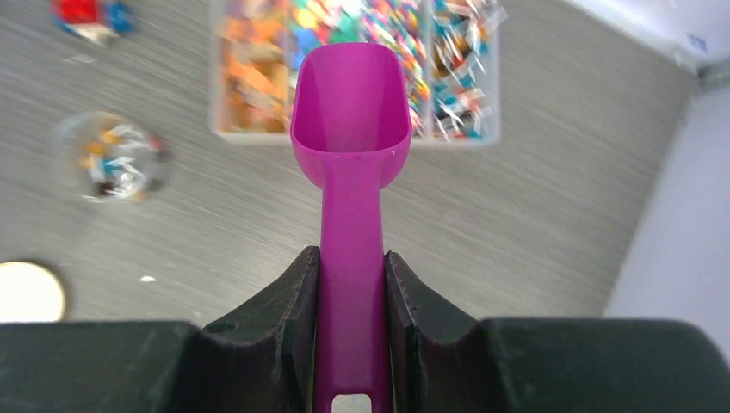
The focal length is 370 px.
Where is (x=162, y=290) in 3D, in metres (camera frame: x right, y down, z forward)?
(-0.211, 0.084, 0.394)

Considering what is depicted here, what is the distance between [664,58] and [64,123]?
71.7 cm

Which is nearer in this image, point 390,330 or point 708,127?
point 390,330

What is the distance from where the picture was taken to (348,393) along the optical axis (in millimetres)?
104

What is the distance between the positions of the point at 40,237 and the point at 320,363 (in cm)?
41.7

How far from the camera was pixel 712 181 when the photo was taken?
0.43 metres

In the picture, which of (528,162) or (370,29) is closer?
(370,29)

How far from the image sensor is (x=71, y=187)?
38.3cm

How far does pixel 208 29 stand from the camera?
1.324ft

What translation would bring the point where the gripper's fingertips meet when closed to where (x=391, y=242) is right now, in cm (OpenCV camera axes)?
(3.8, 1.8, 28.0)

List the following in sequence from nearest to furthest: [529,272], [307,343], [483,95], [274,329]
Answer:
[274,329] → [307,343] → [483,95] → [529,272]

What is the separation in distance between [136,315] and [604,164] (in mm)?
576

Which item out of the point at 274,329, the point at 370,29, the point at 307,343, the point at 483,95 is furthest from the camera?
the point at 483,95

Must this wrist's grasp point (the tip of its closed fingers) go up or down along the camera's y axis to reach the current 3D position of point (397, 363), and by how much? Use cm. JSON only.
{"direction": "down", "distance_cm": 1.8}

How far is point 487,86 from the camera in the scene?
0.41 meters

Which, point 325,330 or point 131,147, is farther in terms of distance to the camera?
point 131,147

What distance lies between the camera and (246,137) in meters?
0.36

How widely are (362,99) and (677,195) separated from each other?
0.47 meters

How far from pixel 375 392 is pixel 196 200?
0.35m

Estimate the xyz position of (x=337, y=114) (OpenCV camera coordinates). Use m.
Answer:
(-0.013, -0.054, 0.207)

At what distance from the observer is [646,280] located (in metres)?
0.45

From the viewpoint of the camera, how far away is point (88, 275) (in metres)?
0.38

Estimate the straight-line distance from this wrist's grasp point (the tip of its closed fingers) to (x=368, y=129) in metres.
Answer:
0.09

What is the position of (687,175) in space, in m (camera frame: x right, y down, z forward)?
(0.409, -0.044, 0.460)

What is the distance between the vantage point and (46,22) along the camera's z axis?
0.38 meters

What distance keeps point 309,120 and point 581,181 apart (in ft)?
1.32

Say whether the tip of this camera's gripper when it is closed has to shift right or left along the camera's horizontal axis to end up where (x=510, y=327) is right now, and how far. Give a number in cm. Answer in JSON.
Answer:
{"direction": "right", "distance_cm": 1.7}
